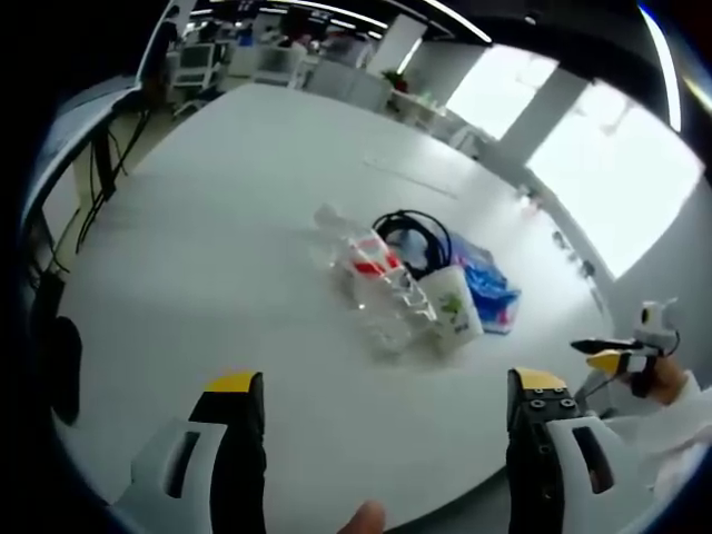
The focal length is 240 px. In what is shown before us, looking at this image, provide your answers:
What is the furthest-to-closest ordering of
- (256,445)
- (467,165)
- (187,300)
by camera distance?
1. (467,165)
2. (187,300)
3. (256,445)

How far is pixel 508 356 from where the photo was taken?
31.2 cm

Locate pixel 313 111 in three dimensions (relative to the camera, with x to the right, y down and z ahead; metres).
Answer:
(-0.204, -0.498, 0.584)

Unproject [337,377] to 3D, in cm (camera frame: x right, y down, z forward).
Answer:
(-3.7, 9.2, 19.4)

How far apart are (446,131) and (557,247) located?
7.813 feet

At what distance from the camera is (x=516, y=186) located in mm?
2413

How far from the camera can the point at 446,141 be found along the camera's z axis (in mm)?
2710

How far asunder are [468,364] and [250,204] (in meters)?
0.347

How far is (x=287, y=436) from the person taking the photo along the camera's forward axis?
0.469 feet

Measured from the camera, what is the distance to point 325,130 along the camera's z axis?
1.678 feet

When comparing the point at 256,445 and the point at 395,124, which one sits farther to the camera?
the point at 395,124

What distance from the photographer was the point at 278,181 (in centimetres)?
31.6

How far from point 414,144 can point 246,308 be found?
0.811 meters

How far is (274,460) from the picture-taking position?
0.125m

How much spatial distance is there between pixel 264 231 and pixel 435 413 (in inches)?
10.89

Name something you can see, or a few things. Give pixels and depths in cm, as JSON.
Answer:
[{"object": "table", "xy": [200, 223], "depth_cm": 21.4}]

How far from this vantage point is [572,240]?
179.7cm

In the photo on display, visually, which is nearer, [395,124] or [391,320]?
[391,320]
